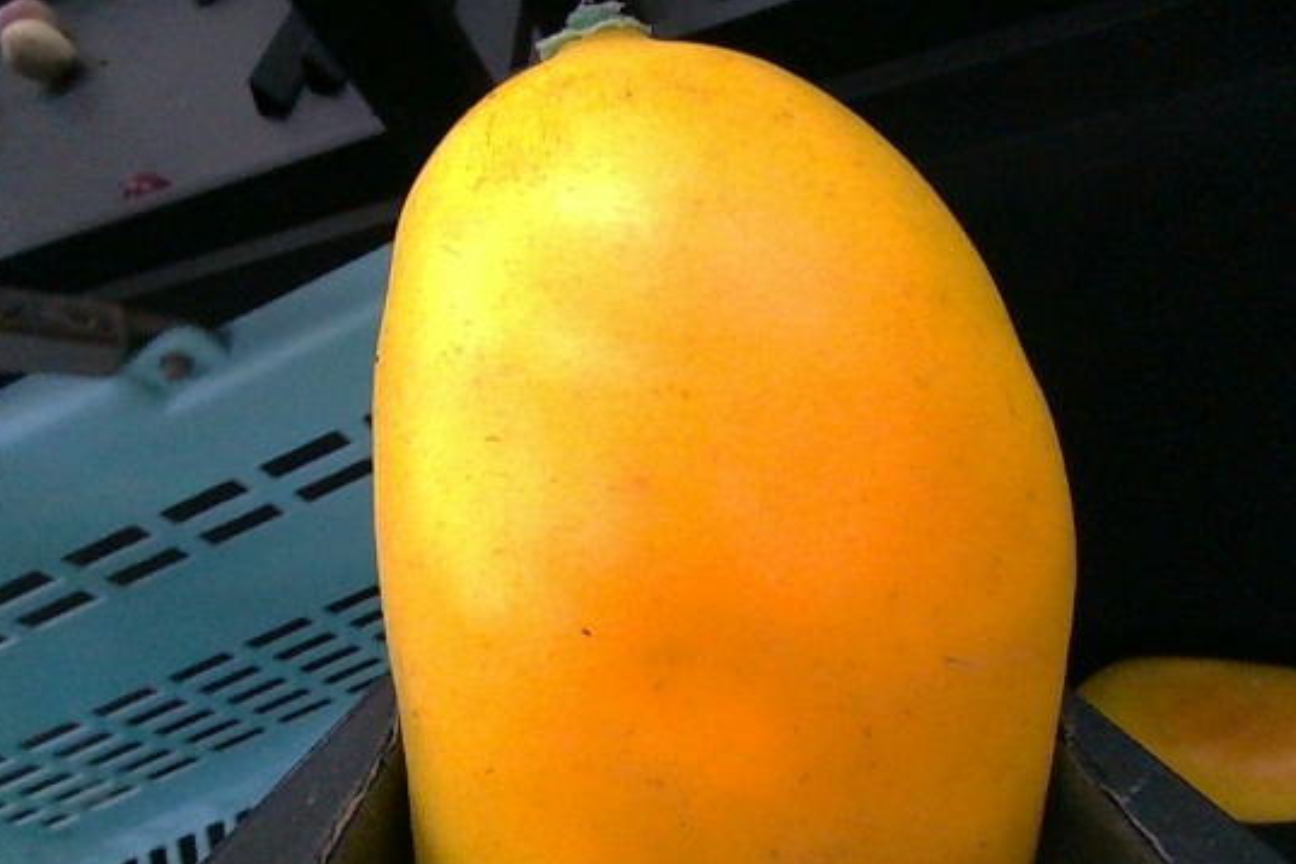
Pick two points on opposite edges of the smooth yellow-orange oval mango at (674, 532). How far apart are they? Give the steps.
Real span ≈ 5.7 cm
Endpoints: (377, 532), (1072, 532)
Span in the image = 1072 − 377 = 695 px
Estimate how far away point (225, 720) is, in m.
0.334
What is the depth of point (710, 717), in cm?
6.6
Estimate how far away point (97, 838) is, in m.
0.372
